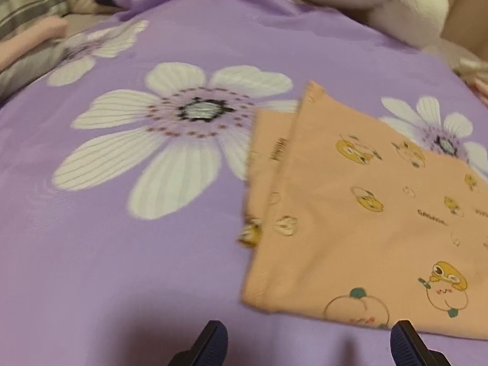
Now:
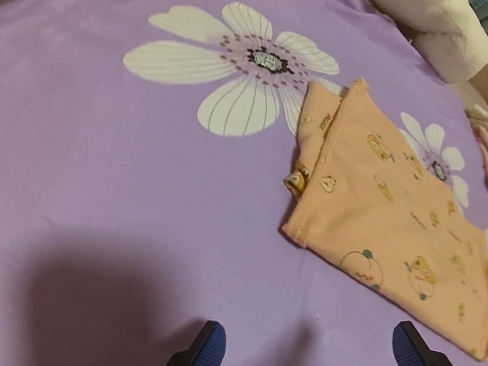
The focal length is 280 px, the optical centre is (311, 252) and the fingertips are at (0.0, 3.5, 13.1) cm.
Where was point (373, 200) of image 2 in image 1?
[354, 221]
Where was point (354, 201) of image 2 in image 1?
[326, 233]
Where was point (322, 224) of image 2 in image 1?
[289, 278]
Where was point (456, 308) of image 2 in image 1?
out of view
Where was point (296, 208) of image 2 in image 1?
[251, 270]
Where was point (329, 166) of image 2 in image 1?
[284, 203]
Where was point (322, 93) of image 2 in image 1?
[271, 118]
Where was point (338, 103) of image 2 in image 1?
[291, 122]
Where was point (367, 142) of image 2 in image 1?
[337, 151]
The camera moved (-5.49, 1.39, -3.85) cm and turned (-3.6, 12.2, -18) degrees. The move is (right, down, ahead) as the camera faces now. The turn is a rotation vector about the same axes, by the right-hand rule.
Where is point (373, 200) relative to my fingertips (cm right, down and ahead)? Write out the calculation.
Same point in image 1: (354, 221)
Lens distortion: small
With the camera's turn undone = (354, 221) rotated by (3.6, -12.2, 18) degrees = (305, 209)
Disparity in x = 305 − 373 = -68 px
Pixels from centre = 305 − 311 = -6 px
Depth = (focal length × move right − pixels from centre × move ahead) ÷ disparity = (280 × (-5.49) − (-6) × (-3.85)) ÷ (-68) = (-1537.2 − 23.1) ÷ (-68) = -1560.3 ÷ (-68) = 22.9 cm
Right of the camera = (x − centre x) × depth ÷ focal length = (373 − 311) × 22.9 ÷ 280 = 5.1 cm
Down from the camera = (y − centre y) × depth ÷ focal length = (200 − 252) × 22.9 ÷ 280 = -4.3 cm
Offset = (right, down, depth) − fingertips = (5.1, -4.3, 22.9) − (0.0, 3.5, 13.1) = (5.1, -7.8, 9.8) cm
Would closing now pinch that exact spot? no
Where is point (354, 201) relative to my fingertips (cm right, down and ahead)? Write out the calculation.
Same point in image 1: (326, 233)
Lens distortion: small
With the camera's turn undone = (326, 233) rotated by (3.6, -12.2, 18) degrees = (275, 211)
Disparity in x = 275 − 354 = -79 px
Pixels from centre = 275 − 311 = -36 px
Depth = (focal length × move right − pixels from centre × move ahead) ÷ disparity = (280 × (-5.49) − (-36) × (-3.85)) ÷ (-79) = (-1537.2 − 138.6) ÷ (-79) = -1675.8 ÷ (-79) = 21.2 cm
Right of the camera = (x − centre x) × depth ÷ focal length = (354 − 311) × 21.2 ÷ 280 = 3.3 cm
Down from the camera = (y − centre y) × depth ÷ focal length = (201 − 252) × 21.2 ÷ 280 = -3.9 cm
Offset = (right, down, depth) − fingertips = (3.3, -3.9, 21.2) − (0.0, 3.5, 13.1) = (3.3, -7.4, 8.1) cm
Would closing now pinch that exact spot? no
